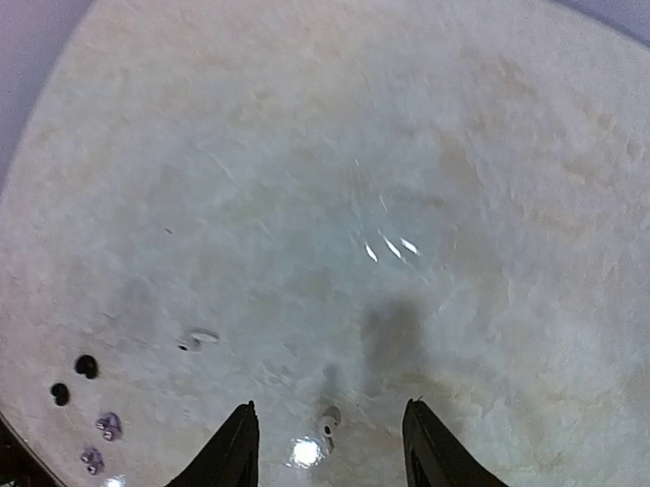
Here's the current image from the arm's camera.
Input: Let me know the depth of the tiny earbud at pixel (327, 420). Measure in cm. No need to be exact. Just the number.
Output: 23
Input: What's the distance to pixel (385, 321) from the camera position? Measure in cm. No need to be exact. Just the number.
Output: 24
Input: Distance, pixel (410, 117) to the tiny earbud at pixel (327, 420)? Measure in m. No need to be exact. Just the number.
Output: 0.24
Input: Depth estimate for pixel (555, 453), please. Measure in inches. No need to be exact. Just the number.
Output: 8
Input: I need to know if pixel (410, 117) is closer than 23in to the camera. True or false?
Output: True
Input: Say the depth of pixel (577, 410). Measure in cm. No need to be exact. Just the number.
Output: 20
